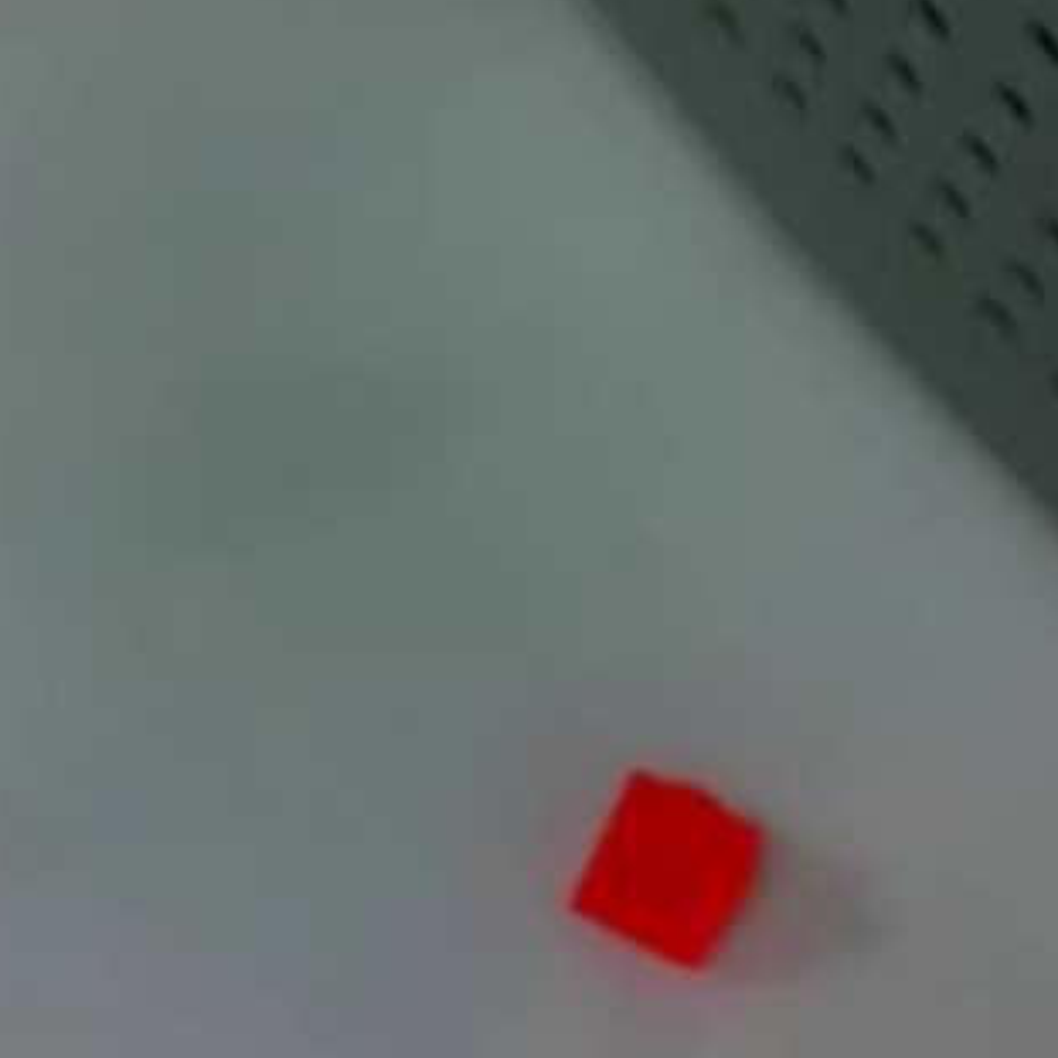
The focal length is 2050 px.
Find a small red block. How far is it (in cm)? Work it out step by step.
Position in the image: (675, 862)
Opposite edges: (636, 939), (709, 793)
Apparent size = sqrt((709 - 636)^2 + (939 - 793)^2) = 163 px
Real size ≈ 1.8 cm
Depth = focal length * real size / apparent size = 2050 * 1.8 / 163 = 22.6 cm
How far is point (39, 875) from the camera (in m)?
0.239
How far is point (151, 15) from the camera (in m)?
0.266
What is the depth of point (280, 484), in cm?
24.9
